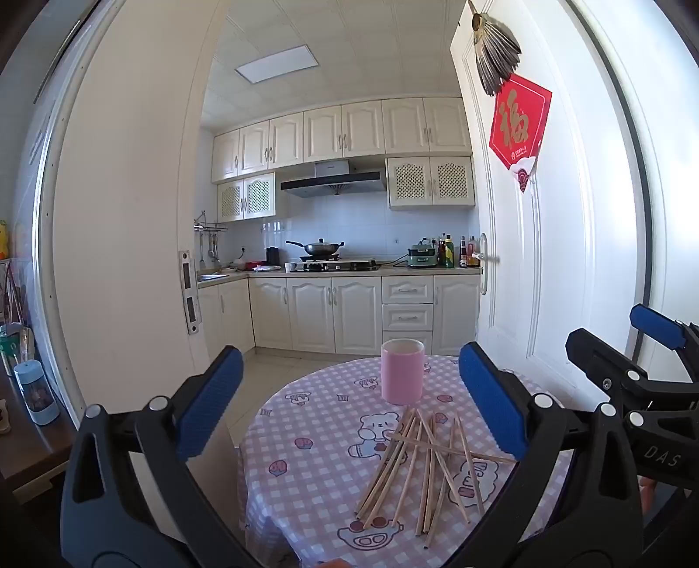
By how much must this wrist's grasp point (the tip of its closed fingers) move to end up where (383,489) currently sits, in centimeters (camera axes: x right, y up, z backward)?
(3.9, -23.5, -11.7)

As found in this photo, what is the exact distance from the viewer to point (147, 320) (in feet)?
0.959

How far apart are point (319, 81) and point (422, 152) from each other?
1044mm

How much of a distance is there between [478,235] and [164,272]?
2.209 meters

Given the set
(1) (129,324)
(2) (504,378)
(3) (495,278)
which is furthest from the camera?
(3) (495,278)

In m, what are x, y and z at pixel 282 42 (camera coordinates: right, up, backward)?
(-0.445, 1.450, -1.228)

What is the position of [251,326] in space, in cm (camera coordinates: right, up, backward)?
(-93.1, -52.7, -234.4)

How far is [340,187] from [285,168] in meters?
0.577

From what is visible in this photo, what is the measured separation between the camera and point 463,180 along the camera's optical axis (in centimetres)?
209.0

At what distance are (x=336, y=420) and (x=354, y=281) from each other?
1719 mm

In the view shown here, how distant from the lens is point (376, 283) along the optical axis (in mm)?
2086

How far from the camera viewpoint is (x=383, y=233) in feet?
8.402

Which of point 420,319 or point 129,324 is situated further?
point 420,319

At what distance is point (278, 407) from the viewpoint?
0.451 meters

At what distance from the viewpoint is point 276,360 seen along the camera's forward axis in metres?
2.258

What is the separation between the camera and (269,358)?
2.284 m

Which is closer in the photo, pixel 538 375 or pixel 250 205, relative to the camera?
pixel 538 375

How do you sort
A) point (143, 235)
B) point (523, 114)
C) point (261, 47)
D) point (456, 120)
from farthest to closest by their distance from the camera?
point (456, 120)
point (261, 47)
point (523, 114)
point (143, 235)

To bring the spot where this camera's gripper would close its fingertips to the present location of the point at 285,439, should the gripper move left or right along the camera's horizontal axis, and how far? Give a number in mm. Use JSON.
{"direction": "left", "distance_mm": 105}

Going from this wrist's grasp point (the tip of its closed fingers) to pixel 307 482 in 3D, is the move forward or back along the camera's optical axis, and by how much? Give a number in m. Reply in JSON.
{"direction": "forward", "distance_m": 0.135}

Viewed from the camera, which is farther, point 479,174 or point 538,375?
point 479,174

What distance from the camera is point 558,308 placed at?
52.3cm

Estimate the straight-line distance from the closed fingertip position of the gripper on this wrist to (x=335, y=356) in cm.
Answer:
222.5

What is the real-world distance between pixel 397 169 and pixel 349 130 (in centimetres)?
54.3

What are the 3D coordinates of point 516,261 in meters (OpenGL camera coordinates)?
(0.526, 0.025, -0.752)

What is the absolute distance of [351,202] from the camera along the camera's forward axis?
102.31 inches

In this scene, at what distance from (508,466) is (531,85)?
2.779 feet
